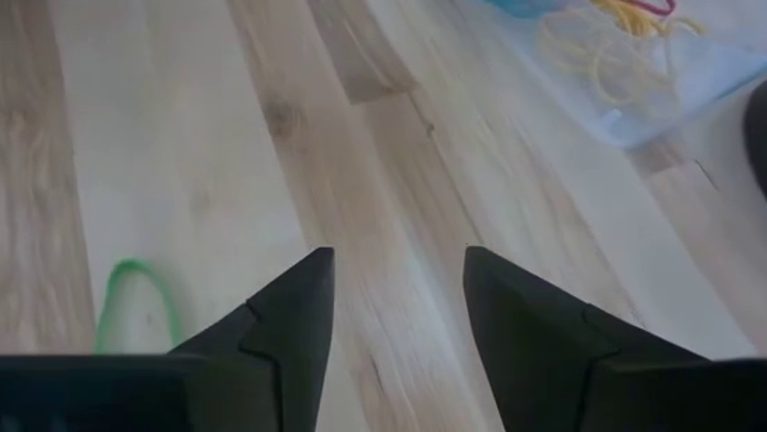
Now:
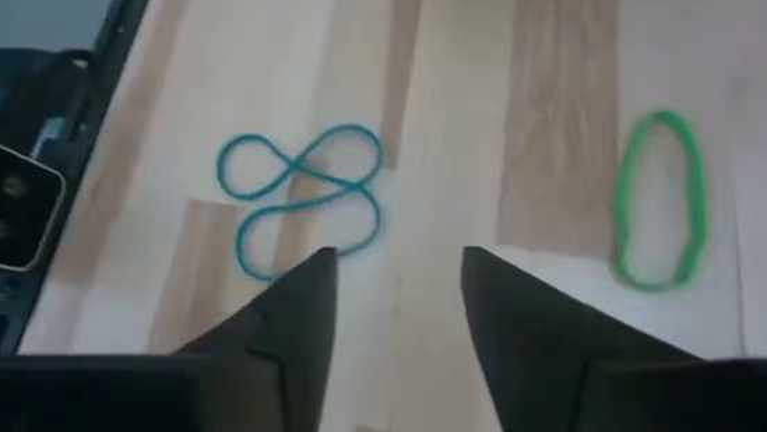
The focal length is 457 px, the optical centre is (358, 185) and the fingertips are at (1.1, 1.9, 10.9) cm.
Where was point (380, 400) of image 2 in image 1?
out of view
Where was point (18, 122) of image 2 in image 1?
out of view
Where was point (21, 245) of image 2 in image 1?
out of view
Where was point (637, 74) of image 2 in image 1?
[101, 227]
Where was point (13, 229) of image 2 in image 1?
out of view
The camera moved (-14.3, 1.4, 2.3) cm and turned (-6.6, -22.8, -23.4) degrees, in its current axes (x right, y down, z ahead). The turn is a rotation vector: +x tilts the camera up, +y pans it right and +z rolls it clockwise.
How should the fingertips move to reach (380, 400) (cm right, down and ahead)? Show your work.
Same point in image 1: out of view, so can't triangulate
Depth ≈ 16.6 cm
Right of the camera = (x − centre x) × depth ÷ focal length = (380 − 358) × 16.6 ÷ 457 = 0.8 cm
Down from the camera = (y − centre y) × depth ÷ focal length = (400 − 185) × 16.6 ÷ 457 = 7.8 cm
Offset = (right, down, depth) − fingertips = (0.8, 7.8, 16.6) − (1.1, 1.9, 10.9) = (-0.3, 5.9, 5.7) cm
Would the fingertips close on that exact spot? no
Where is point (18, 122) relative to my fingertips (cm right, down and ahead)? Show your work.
Same point in image 1: out of view, so can't triangulate
Depth ≈ 18.1 cm
Right of the camera = (x − centre x) × depth ÷ focal length = (18 − 358) × 18.1 ÷ 457 = -13.5 cm
Down from the camera = (y − centre y) × depth ÷ focal length = (122 − 185) × 18.1 ÷ 457 = -2.5 cm
Offset = (right, down, depth) − fingertips = (-13.5, -2.5, 18.1) − (1.1, 1.9, 10.9) = (-14.6, -4.4, 7.2) cm
Would the fingertips close on that exact spot? no
